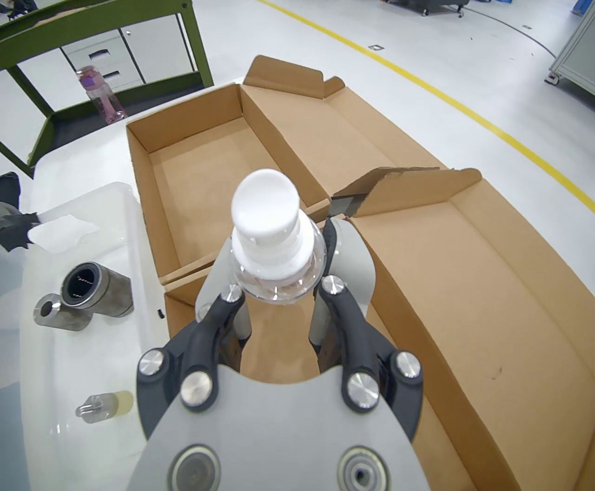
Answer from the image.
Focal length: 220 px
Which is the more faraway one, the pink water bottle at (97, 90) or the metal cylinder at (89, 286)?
the pink water bottle

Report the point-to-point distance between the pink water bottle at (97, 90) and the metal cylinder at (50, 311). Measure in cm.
75.1 cm

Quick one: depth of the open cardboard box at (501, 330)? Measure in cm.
20.9 cm

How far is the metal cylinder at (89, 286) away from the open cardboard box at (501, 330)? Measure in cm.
46.2 cm

